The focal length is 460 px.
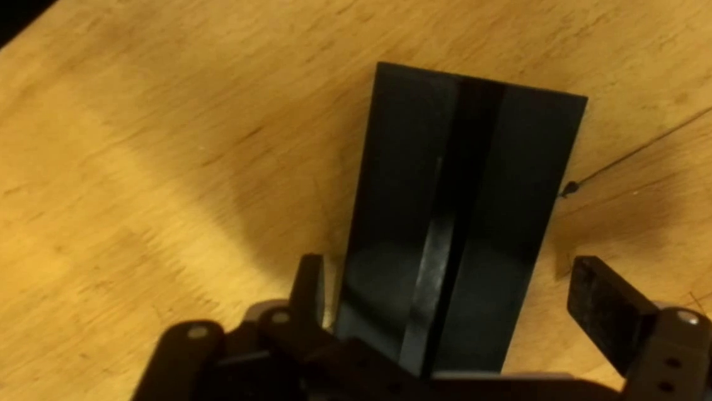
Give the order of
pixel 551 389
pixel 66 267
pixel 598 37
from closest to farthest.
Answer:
1. pixel 551 389
2. pixel 598 37
3. pixel 66 267

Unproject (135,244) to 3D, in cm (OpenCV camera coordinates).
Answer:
(-8.3, 1.7, 17.6)

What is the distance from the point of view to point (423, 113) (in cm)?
13.9

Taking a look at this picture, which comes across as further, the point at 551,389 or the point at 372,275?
the point at 372,275

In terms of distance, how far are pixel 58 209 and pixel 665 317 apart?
0.197 metres

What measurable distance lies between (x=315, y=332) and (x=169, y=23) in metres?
0.109

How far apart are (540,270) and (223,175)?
4.88 inches

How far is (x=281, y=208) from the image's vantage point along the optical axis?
0.170 m

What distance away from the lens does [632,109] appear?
0.156 m

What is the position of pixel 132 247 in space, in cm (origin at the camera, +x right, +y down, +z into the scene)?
(-8.5, 1.8, 17.6)

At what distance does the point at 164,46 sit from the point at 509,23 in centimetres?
11.1

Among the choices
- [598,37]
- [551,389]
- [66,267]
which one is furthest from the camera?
[66,267]

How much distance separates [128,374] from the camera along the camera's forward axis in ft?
0.642

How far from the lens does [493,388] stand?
92 millimetres

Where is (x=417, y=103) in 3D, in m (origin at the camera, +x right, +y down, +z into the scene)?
(0.018, -0.029, 0.139)

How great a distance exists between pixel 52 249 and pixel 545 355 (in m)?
0.199

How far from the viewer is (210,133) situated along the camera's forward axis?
6.35 inches

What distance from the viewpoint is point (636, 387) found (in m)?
0.083

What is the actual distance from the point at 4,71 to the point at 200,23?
0.222 ft

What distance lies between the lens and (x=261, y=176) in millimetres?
166

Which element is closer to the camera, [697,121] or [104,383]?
[697,121]

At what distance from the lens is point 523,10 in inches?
5.76
